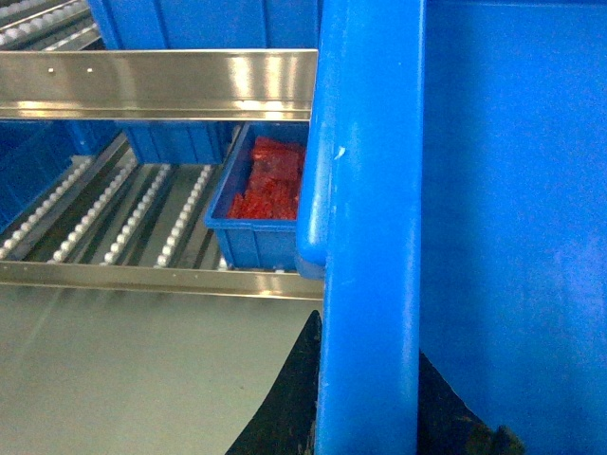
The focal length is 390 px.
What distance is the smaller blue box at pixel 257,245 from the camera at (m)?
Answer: 0.922 m
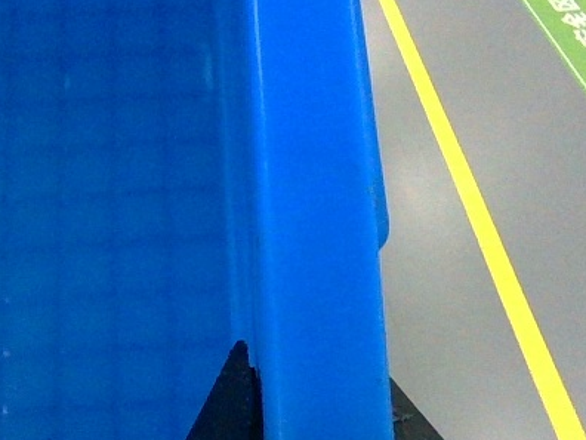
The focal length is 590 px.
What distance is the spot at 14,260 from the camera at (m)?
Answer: 0.228 m
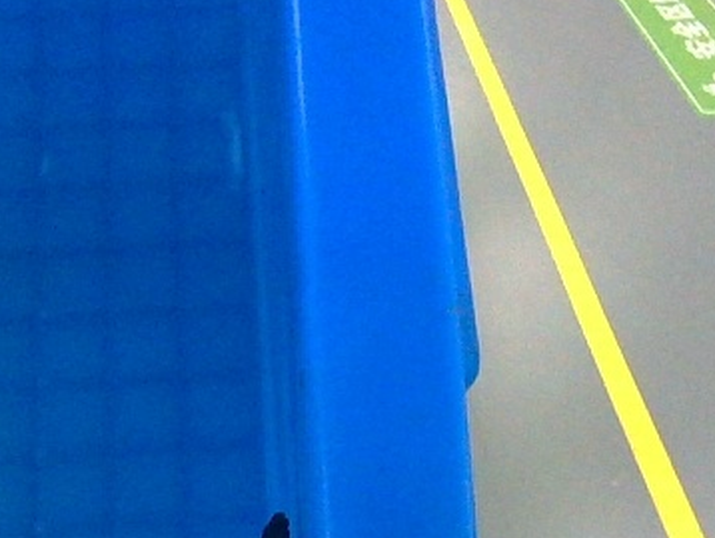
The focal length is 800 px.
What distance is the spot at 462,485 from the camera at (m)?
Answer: 0.074 m
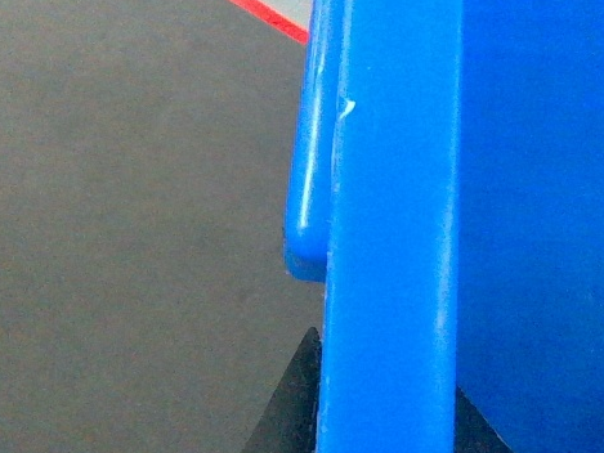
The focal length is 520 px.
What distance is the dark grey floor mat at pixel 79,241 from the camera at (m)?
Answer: 0.437 m
